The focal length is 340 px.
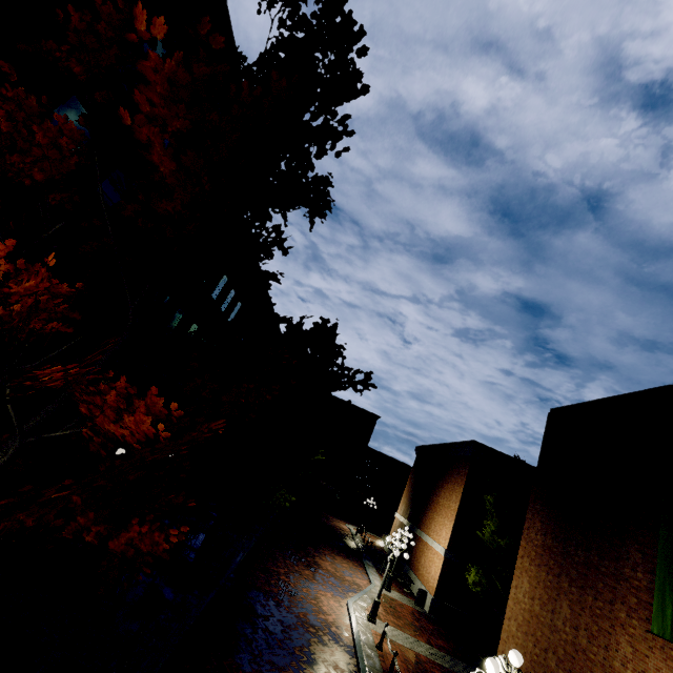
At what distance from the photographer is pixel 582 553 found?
1142cm

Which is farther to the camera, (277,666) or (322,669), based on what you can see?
(322,669)

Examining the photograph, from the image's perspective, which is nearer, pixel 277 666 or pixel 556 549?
pixel 277 666

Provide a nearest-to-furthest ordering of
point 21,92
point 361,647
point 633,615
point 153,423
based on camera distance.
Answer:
point 153,423 < point 21,92 < point 633,615 < point 361,647

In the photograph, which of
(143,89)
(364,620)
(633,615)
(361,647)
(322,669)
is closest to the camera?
(143,89)

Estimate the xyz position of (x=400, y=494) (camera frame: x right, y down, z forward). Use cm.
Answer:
(1020, 2538, 5397)

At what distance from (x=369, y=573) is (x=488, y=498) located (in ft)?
31.9

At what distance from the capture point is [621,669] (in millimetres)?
8820

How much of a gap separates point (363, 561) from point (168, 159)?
28073mm

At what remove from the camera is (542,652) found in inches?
447

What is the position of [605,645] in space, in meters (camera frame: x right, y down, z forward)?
(7.57, 8.69, 9.48)

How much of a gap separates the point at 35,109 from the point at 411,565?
99.2 ft

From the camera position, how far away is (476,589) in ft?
59.5

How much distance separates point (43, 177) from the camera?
4.01m

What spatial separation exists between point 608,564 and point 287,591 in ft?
38.9

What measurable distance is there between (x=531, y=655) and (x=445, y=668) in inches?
156

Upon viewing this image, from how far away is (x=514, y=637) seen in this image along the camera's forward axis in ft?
41.8

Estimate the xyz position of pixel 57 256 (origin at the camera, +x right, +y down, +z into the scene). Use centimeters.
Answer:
(-408, -118, 492)

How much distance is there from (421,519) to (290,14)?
30.3 meters

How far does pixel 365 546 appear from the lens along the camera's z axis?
30141mm

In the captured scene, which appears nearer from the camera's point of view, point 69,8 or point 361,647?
point 69,8

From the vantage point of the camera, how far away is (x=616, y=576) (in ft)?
32.7

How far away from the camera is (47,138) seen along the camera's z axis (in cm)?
396
